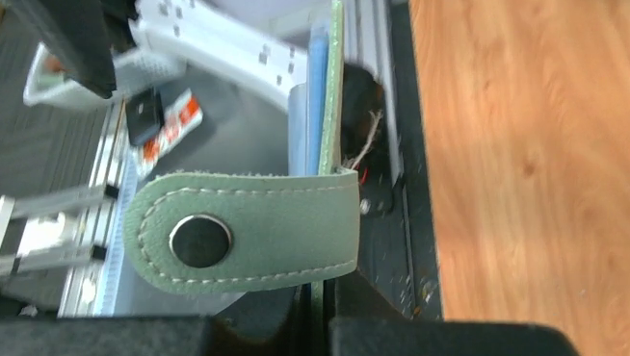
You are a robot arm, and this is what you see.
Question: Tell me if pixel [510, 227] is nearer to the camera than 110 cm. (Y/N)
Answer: Y

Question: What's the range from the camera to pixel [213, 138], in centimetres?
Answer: 70.4

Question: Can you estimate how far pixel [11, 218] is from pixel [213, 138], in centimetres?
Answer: 45.5

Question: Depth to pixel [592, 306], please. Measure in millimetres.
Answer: 381

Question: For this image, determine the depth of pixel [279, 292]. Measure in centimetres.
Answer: 9.0

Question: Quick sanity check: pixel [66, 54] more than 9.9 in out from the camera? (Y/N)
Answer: N

